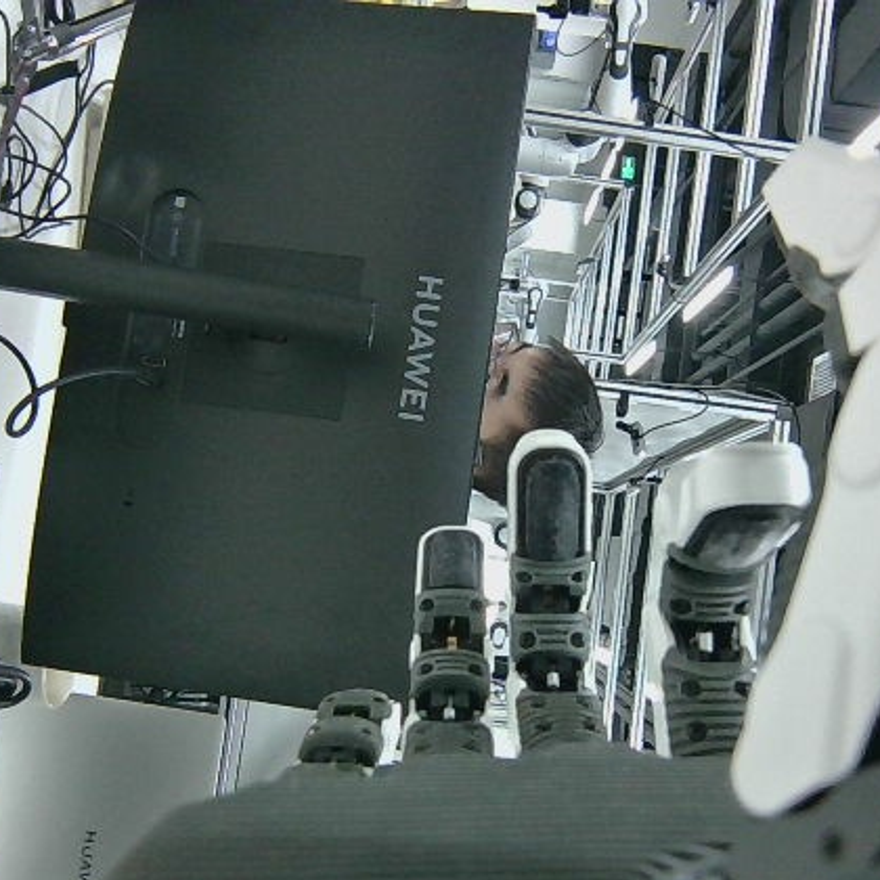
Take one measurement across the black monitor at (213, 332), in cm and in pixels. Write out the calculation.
Physical size ≈ 31.9 cm
Edge pixels: (67, 311), (481, 372)
Size in pixels = √((481 − 67)² + (372 − 311)²) = 418 px
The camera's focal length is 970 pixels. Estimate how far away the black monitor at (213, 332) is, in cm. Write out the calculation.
Depth = focal length × physical size / size in pixels = 970 × 31.9 / 418 = 74.0 cm
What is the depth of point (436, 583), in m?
0.227
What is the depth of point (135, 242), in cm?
71.1
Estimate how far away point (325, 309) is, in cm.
63.5
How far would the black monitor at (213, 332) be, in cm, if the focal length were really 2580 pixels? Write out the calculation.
Depth = focal length × physical size / size in pixels = 2580 × 31.9 / 418 = 196.9 cm
